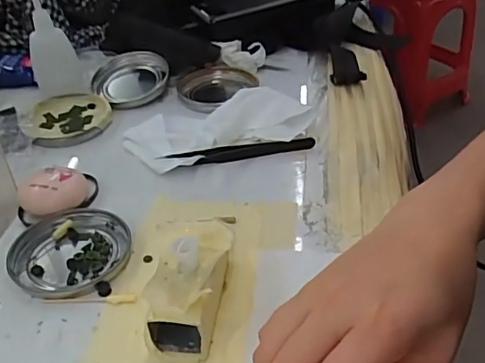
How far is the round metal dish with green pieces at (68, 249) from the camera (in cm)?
35.4
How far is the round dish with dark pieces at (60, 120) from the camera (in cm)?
48.7
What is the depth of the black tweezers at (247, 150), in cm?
43.1
